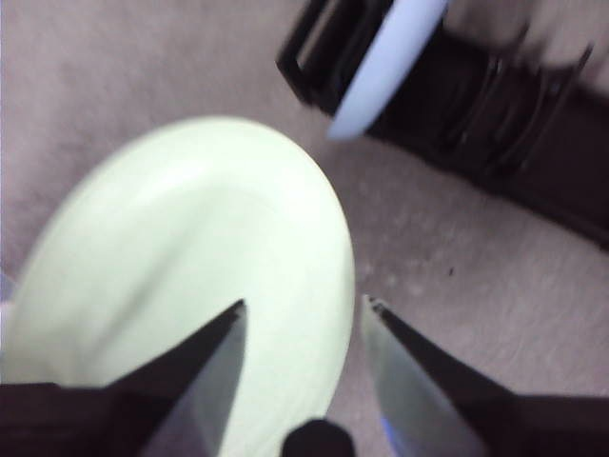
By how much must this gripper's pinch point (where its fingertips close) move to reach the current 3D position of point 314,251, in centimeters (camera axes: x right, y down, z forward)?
(0.1, -1.3, 8.8)

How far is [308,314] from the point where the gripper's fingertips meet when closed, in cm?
8.8

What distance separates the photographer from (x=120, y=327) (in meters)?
0.252

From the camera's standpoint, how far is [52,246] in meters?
0.248

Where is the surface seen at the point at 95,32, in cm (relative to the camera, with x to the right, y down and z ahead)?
(-26.4, -23.7, 52.5)

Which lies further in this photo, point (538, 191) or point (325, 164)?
point (325, 164)

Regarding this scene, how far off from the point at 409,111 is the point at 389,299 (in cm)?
18.0

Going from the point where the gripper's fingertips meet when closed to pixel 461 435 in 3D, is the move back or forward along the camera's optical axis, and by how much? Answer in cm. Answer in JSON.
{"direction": "back", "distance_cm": 6.0}

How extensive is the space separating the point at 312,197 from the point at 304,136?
23.8 centimetres

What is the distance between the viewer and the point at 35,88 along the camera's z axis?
1.767ft

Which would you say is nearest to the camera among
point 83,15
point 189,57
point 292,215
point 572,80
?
point 292,215

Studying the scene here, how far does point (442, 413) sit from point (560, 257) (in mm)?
351

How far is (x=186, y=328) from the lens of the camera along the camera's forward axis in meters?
0.250

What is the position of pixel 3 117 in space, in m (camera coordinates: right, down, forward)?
(-0.393, -0.140, 0.546)

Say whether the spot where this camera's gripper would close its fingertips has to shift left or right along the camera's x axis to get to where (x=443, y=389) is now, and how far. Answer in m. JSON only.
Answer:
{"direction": "right", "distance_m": 0.025}

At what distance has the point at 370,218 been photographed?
1.373ft

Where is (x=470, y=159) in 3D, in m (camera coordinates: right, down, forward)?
(0.144, -0.061, 0.390)

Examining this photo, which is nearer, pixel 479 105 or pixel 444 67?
pixel 479 105

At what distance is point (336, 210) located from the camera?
0.218 m

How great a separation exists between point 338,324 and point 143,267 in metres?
0.123

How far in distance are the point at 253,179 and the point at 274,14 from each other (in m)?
0.313

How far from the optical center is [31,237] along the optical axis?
1.680ft

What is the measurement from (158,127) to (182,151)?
10.70 inches

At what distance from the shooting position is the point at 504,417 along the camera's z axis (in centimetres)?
6.2

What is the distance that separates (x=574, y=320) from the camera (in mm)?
366

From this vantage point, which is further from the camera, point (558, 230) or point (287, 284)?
point (558, 230)

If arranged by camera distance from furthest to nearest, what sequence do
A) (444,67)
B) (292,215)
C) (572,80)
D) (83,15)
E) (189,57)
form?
(83,15), (189,57), (444,67), (572,80), (292,215)
